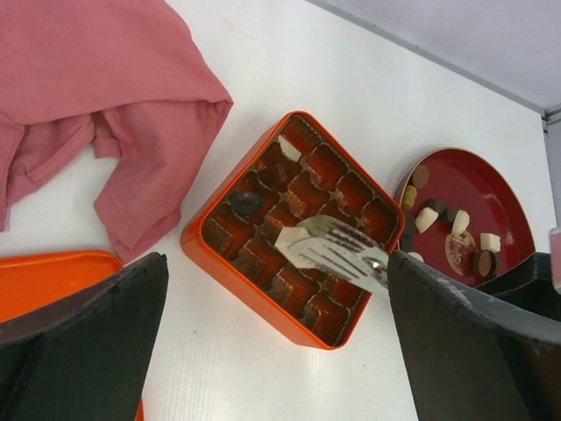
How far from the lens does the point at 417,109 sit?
0.574m

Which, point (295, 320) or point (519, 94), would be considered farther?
point (519, 94)

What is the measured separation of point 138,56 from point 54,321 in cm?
29.9

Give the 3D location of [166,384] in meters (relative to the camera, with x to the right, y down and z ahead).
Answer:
(-0.100, 0.153, 0.332)

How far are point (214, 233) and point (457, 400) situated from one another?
28.1 centimetres

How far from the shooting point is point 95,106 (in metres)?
0.310

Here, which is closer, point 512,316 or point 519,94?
point 512,316

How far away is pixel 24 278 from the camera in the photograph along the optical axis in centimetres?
29.6

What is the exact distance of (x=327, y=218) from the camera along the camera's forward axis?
0.256 m

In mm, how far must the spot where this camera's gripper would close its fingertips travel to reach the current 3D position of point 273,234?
223

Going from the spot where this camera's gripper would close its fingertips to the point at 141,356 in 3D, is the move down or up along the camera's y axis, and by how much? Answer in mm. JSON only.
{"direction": "down", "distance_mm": 27}

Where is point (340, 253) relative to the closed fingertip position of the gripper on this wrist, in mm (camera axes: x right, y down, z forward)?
(42, 10, 108)

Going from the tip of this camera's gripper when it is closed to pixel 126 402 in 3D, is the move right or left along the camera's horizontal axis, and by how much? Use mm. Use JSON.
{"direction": "left", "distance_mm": 43}

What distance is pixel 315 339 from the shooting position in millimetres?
348

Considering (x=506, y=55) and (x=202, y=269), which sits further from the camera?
(x=506, y=55)

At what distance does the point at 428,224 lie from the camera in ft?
1.637

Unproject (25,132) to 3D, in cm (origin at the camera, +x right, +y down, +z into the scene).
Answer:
(-21.0, -6.5, 31.0)

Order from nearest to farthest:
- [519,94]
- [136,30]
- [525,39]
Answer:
[136,30], [525,39], [519,94]

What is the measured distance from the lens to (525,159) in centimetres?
69.6

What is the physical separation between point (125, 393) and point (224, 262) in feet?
0.702

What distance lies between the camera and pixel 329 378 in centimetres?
40.8

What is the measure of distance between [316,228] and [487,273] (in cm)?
40.2

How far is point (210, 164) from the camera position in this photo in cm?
39.5

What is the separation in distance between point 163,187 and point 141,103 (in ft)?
0.240

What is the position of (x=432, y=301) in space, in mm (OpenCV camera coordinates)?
(42, 25, 104)

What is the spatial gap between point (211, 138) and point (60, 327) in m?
0.328

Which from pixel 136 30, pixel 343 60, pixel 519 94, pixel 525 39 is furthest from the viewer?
pixel 519 94
